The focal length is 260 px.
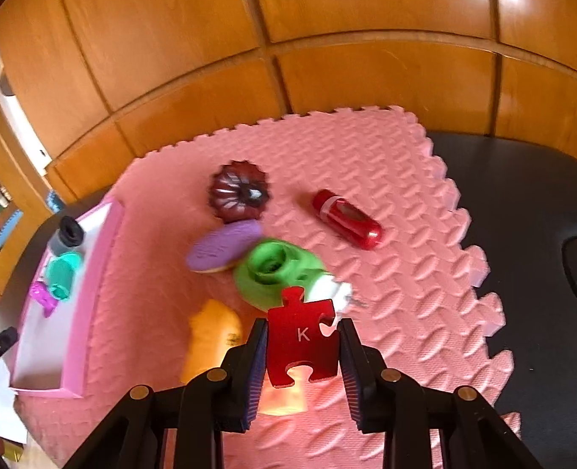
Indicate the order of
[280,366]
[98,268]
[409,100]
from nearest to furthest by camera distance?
[280,366]
[98,268]
[409,100]

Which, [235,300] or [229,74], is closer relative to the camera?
[235,300]

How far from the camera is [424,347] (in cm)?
14.0

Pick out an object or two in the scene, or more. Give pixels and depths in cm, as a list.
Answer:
- pink foam mat (393, 198): 23.6 cm
- green plug (279, 272): 16.0 cm

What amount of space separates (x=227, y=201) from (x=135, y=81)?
0.410m

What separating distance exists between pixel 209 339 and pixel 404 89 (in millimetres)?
442

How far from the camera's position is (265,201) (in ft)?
0.714

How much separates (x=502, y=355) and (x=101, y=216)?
522 mm

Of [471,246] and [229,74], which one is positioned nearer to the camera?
[471,246]

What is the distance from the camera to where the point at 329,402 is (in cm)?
13.3

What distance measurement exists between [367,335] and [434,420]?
104mm

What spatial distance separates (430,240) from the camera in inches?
7.64

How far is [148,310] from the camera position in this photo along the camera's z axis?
21.7 centimetres

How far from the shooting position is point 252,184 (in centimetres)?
21.2

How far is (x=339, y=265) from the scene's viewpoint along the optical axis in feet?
0.659

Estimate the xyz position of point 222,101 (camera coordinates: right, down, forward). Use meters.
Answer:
(-0.123, -0.246, 0.424)

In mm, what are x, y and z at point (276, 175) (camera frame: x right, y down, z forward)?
(-15, -71, 306)

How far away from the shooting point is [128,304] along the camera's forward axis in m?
0.228
